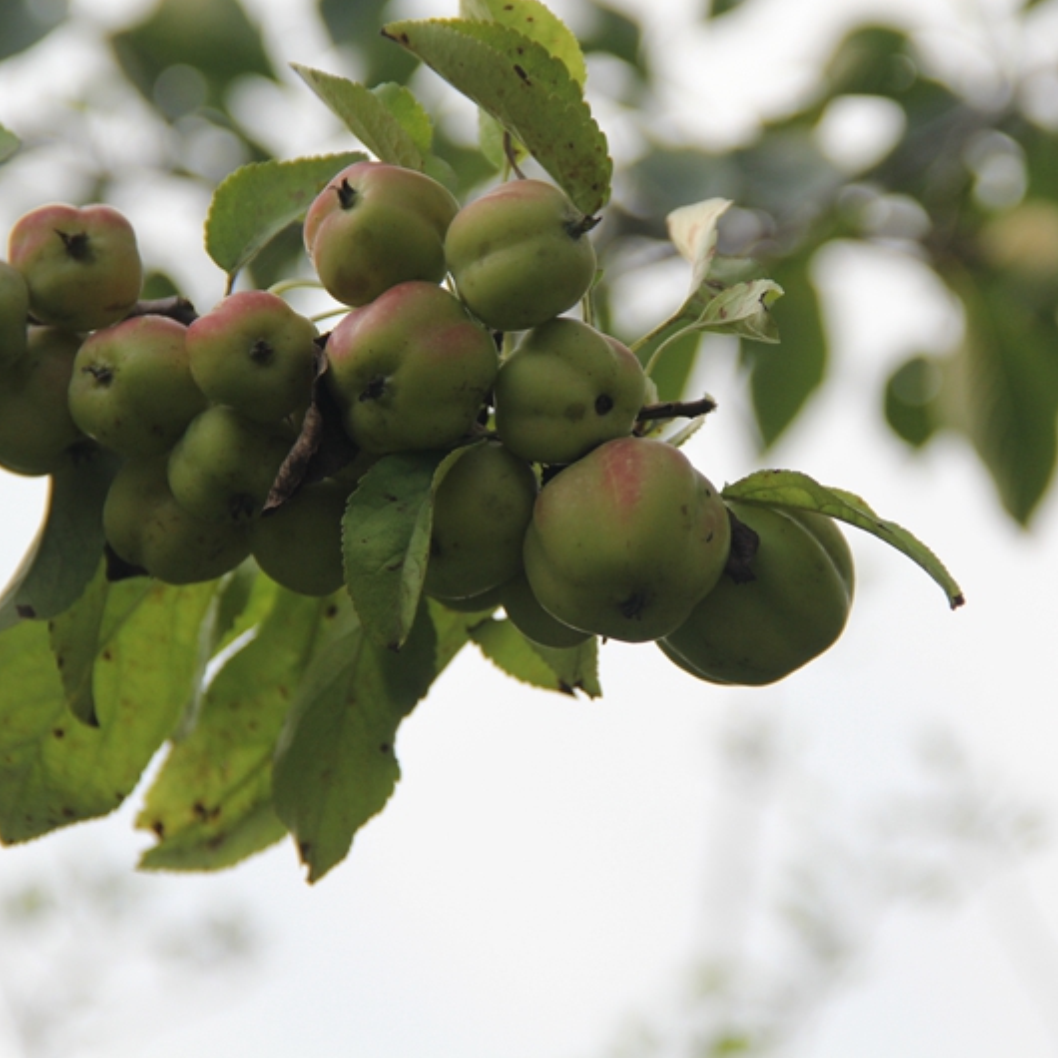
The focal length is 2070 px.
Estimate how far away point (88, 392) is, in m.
0.34
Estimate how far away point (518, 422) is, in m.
0.34
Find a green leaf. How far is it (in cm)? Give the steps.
Position in the image: (236, 745)
Endpoints: (176, 869), (308, 597)
Size in the image = √((308 − 176)² + (869 − 597)²) = 302 px
True size ≈ 6.2 cm
Distance = focal length × true size / size in the image = 2070 × 6.2 / 302 = 42.5 cm
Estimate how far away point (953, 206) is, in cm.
78.3
